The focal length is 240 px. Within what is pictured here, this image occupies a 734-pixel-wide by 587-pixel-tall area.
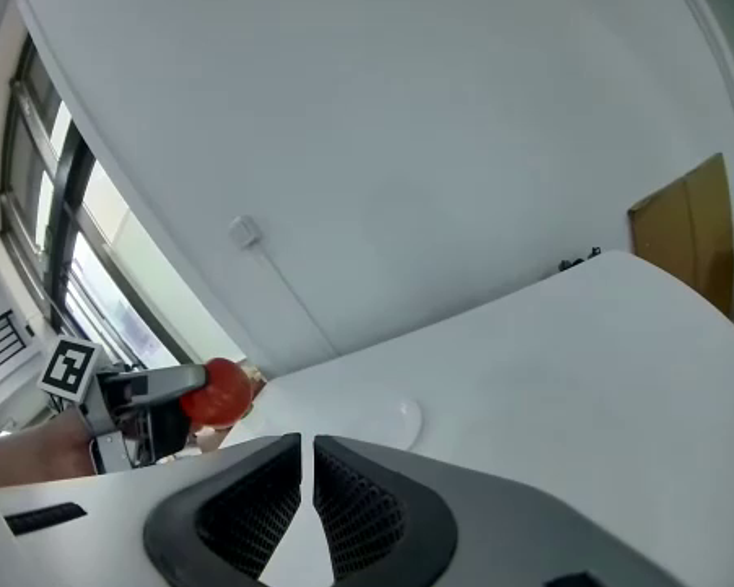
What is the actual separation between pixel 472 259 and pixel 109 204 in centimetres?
201.0

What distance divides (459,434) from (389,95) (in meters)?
0.71

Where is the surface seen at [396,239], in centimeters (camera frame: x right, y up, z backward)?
(8.0, 14.4, -67.1)

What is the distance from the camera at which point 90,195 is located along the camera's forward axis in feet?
3.28

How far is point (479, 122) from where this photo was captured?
1.742 feet

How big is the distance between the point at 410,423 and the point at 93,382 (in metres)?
0.44

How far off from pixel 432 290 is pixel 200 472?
70.4 centimetres

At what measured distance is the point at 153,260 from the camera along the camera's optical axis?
1125mm

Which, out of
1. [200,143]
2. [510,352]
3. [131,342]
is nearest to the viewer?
[510,352]

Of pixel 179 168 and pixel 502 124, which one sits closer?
pixel 502 124

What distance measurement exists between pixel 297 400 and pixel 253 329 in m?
0.35

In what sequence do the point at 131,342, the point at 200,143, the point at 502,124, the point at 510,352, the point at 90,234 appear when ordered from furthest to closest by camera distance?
the point at 131,342
the point at 90,234
the point at 200,143
the point at 502,124
the point at 510,352

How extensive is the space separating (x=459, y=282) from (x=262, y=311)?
638 millimetres

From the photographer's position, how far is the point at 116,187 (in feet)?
2.06

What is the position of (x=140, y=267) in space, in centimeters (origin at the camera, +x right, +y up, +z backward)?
(-141.8, 20.1, -116.0)

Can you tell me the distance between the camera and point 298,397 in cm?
65.4

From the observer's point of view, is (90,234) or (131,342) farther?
(131,342)

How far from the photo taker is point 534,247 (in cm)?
62.7

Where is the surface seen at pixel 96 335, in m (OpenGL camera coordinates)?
(-2.769, -0.397, -1.587)

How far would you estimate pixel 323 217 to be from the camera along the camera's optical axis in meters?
0.67

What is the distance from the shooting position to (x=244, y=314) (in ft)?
2.69

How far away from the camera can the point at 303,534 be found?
0.930ft

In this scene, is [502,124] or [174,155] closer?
[502,124]
